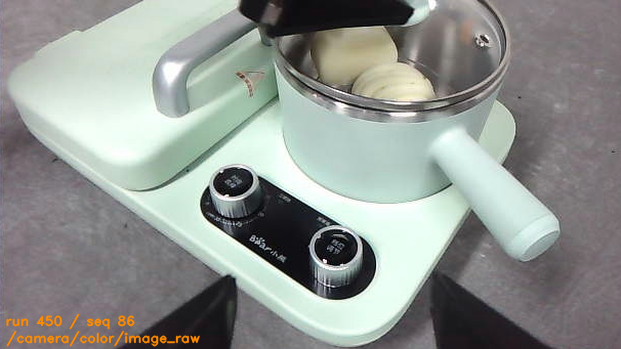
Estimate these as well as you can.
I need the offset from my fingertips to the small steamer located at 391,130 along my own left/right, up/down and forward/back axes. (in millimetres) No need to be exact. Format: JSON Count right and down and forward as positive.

{"right_mm": 34, "down_mm": 0, "forward_mm": 158}

